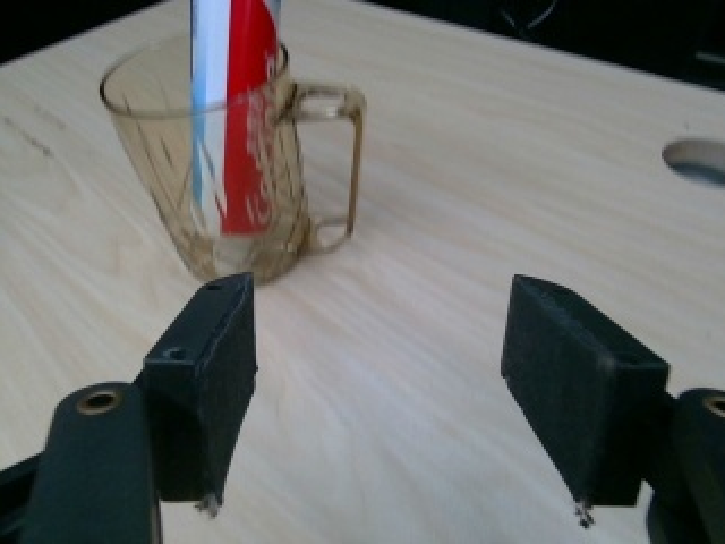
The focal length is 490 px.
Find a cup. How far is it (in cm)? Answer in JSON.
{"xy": [205, 196], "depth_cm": 20.5}
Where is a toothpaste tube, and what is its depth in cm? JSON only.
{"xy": [234, 23], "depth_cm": 19.0}
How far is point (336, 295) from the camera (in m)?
0.24
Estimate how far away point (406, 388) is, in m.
0.21
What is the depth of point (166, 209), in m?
0.22
